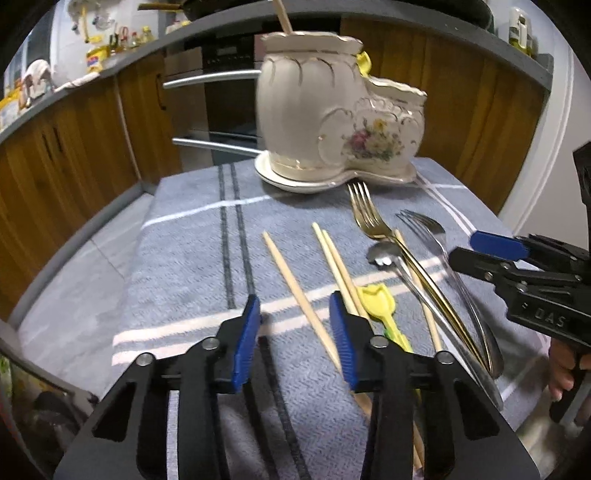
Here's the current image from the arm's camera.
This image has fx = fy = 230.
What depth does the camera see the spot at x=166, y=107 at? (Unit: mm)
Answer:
624 mm
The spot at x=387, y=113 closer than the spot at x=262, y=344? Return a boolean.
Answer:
false
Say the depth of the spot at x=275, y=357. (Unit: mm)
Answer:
117 mm
